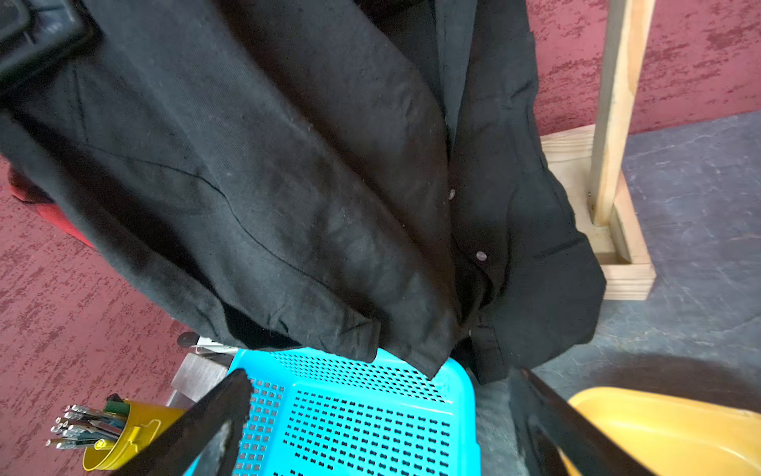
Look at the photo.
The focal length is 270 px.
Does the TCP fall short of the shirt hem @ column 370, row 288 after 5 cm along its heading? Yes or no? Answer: Yes
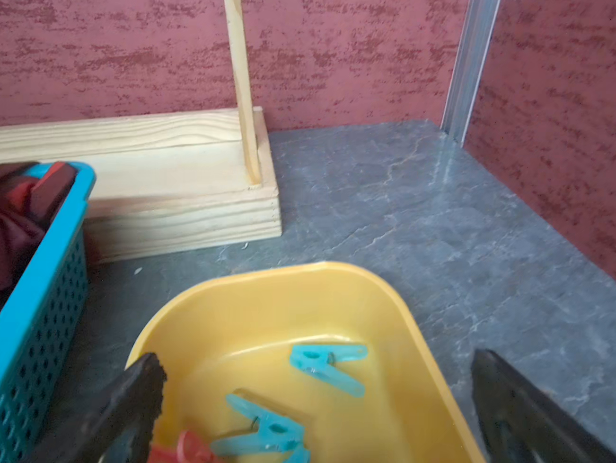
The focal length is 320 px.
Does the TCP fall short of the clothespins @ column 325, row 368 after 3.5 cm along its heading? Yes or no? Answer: Yes
